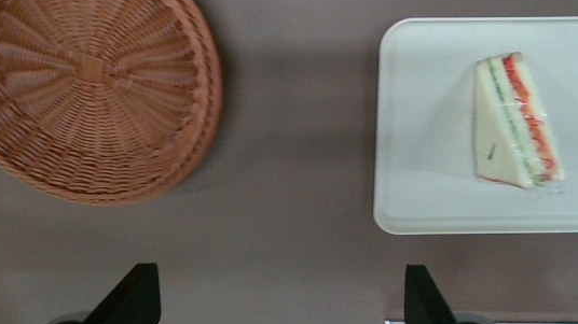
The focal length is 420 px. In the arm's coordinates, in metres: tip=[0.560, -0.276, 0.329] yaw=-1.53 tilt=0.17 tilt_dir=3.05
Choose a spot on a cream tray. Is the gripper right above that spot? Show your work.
Cream tray: at (432, 142)
Going straight down, the gripper lands at: (310, 87)
Gap right in the image: about 0.143 m
Gap up in the image: about -0.067 m
Image right, in the arm's axes = (cos(yaw), sin(yaw)) = (cos(-1.53), sin(-1.53)) = (0.041, -0.999)
Image up, in the arm's axes = (-sin(yaw), cos(yaw)) = (0.999, 0.041)
Move = gap right * image right + gap up * image up = 0.143 * (0.041, -0.999) + (-0.067) * (0.999, 0.041) = (-0.061, -0.146) m
New position = tip + move = (0.560, -0.276) + (-0.061, -0.146) = (0.499, -0.422) m
Length of the move = sqrt((-0.061)^2 + (-0.146)^2) = 0.158 m
Lined up (within 0.02 m)? 0.158 >= 0.02, so no
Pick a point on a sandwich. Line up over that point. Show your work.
Sandwich: at (518, 123)
Going straight down, the gripper lands at: (310, 87)
Gap right in the image: about 0.208 m
Gap up in the image: about -0.023 m
Image right, in the arm's axes = (cos(yaw), sin(yaw)) = (cos(-1.53), sin(-1.53)) = (0.041, -0.999)
Image up, in the arm's axes = (-sin(yaw), cos(yaw)) = (0.999, 0.041)
Move = gap right * image right + gap up * image up = 0.208 * (0.041, -0.999) + (-0.023) * (0.999, 0.041) = (-0.014, -0.209) m
New position = tip + move = (0.560, -0.276) + (-0.014, -0.209) = (0.546, -0.485) m
Length of the move = sqrt((-0.014)^2 + (-0.209)^2) = 0.209 m
Lined up to begin with (within 0.02 m)? 0.209 >= 0.02, so no
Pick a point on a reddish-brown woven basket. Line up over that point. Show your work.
Reddish-brown woven basket: at (88, 66)
Going straight down, the gripper lands at: (310, 87)
Gap right in the image: about -0.242 m
Gap up in the image: about 0.028 m
Image right, in the arm's axes = (cos(yaw), sin(yaw)) = (cos(-1.53), sin(-1.53)) = (0.041, -0.999)
Image up, in the arm's axes = (-sin(yaw), cos(yaw)) = (0.999, 0.041)
Move = gap right * image right + gap up * image up = -0.242 * (0.041, -0.999) + 0.028 * (0.999, 0.041) = (0.018, 0.243) m
New position = tip + move = (0.560, -0.276) + (0.018, 0.243) = (0.578, -0.033) m
Length of the move = sqrt(0.018^2 + 0.243^2) = 0.244 m
Lined up to begin with (within 0.02 m)? 0.244 >= 0.02, so no
